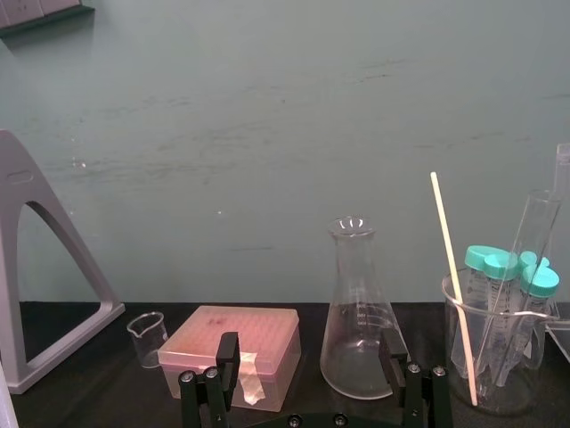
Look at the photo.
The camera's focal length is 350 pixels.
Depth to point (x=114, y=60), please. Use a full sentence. From where the picture was taken, point (x=114, y=60) is about 70.4 centimeters away.
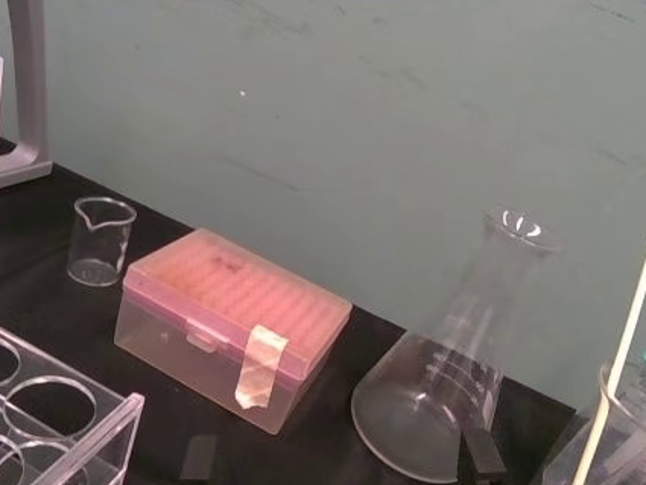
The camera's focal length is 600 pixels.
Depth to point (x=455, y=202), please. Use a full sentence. From where the picture was taken, point (x=455, y=202) is about 70.4 centimeters away.
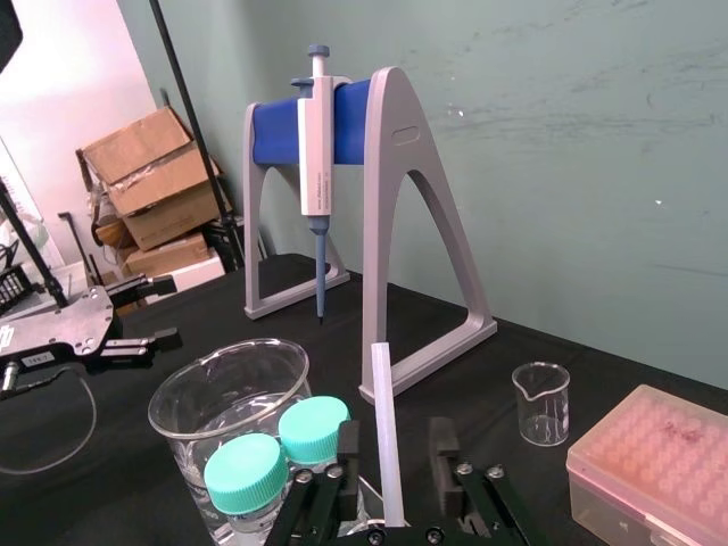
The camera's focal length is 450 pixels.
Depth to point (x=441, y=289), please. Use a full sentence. From where the picture was taken, point (x=441, y=289) is about 100.5 centimeters away.
